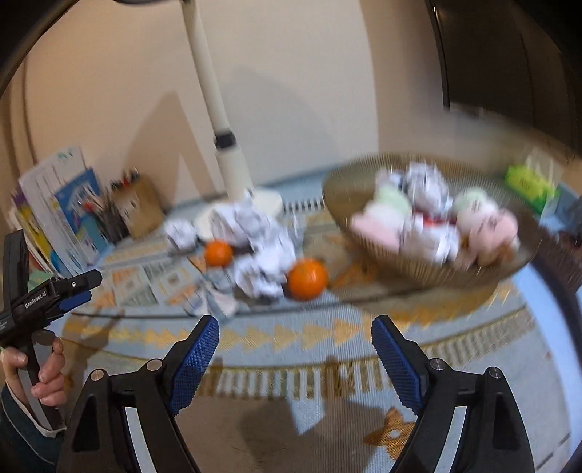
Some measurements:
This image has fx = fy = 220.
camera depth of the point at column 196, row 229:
344 mm
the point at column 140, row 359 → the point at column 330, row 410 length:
204 mm
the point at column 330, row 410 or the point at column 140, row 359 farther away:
the point at column 140, row 359
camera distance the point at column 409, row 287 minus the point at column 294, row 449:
89 mm
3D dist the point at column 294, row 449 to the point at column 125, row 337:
239 mm
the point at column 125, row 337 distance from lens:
215 mm
